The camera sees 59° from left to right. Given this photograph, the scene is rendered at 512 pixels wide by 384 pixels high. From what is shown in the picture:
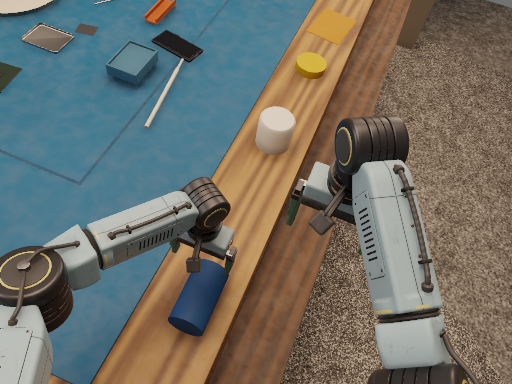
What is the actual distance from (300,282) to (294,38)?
88.1cm

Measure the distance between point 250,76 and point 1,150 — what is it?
73.9cm

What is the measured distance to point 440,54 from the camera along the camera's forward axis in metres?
2.876

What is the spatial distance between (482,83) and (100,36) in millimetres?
2276

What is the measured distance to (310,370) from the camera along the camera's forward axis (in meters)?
1.658

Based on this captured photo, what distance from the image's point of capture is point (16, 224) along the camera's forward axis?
1.053 m

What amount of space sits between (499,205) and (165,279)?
183.3 cm

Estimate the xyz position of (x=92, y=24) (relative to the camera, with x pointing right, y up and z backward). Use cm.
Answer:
(-53.6, 54.9, -149.7)

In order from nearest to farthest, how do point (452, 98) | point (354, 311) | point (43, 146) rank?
point (43, 146) → point (354, 311) → point (452, 98)

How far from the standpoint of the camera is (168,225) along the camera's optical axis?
2.363ft

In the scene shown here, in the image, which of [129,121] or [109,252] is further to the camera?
[129,121]

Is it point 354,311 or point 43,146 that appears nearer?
point 43,146

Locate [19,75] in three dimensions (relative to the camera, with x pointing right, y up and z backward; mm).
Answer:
(-687, 338, -1325)

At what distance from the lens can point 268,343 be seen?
107.4cm

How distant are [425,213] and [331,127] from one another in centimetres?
88.5

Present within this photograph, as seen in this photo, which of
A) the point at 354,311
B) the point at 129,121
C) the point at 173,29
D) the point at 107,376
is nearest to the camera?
the point at 107,376

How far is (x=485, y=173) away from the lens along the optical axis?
233.1 cm

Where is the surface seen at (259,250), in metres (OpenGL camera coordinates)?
(0.008, -0.141, -1.100)

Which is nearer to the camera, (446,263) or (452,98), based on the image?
(446,263)

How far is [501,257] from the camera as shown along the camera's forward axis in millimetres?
2045

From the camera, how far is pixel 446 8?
3.199 m

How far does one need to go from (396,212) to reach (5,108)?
115.2cm

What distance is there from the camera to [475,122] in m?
2.546
